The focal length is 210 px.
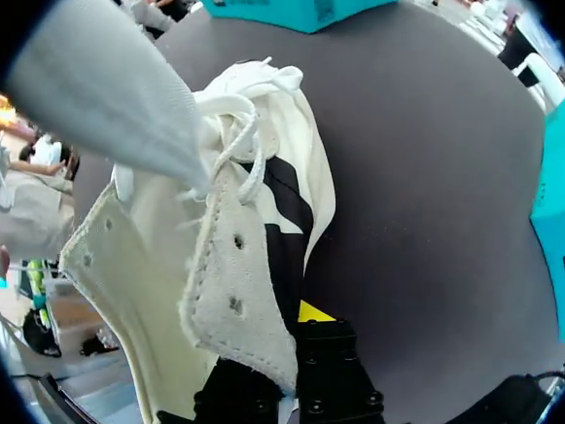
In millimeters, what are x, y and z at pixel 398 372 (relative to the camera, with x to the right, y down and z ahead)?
(119, 164, 136)

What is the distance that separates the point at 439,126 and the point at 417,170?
0.07m

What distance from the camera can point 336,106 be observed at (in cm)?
19.8

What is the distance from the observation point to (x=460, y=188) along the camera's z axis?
5.92 inches

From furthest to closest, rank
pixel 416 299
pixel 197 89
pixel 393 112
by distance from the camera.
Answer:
pixel 197 89, pixel 393 112, pixel 416 299

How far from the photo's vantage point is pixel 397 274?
158 millimetres

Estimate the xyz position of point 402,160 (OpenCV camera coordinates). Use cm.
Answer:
(11.6, -5.2, 17.2)

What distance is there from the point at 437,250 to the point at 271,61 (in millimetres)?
308

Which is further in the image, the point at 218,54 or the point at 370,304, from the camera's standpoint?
the point at 218,54

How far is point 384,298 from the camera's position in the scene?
157 millimetres

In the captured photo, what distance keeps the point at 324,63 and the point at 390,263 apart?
0.817 feet

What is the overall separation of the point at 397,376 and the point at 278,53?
43.5 cm

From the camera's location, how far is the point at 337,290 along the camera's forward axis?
0.17 meters

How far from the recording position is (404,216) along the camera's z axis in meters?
0.17

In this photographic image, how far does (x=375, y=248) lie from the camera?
16.7 centimetres

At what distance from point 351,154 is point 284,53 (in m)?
0.19

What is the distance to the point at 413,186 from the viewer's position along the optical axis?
16.6cm

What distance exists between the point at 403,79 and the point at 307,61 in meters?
0.12

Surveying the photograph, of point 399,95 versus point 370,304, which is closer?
point 370,304

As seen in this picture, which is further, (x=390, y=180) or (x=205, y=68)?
(x=205, y=68)

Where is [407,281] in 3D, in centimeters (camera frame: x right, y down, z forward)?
(11.4, 6.2, 15.4)

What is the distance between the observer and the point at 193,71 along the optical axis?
0.916 ft

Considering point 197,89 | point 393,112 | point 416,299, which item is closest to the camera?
point 416,299
